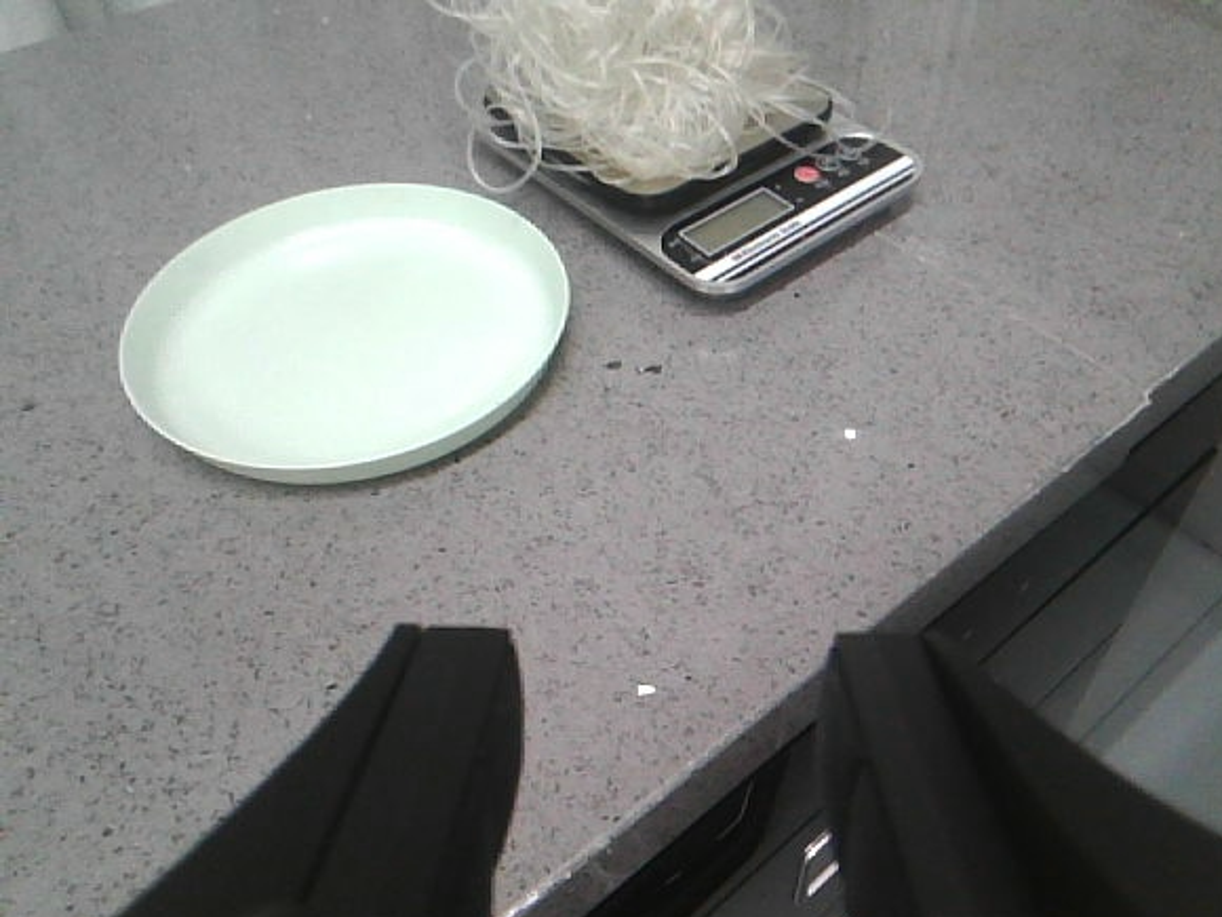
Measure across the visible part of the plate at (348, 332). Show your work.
Physical size: about 17.9 cm
Opposite edges: (121, 366), (568, 302)
Apparent size = sqrt((568 - 121)^2 + (366 - 302)^2) = 452 px
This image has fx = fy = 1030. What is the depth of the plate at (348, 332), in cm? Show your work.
Distance = focal length * physical size / apparent size = 1030 * 17.9 / 452 = 40.8 cm
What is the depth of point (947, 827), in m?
0.085
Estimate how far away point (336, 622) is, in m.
0.355
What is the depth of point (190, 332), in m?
0.449
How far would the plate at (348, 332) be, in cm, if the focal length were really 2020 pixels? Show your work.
Distance = focal length * physical size / apparent size = 2020 * 17.9 / 452 = 80.0 cm
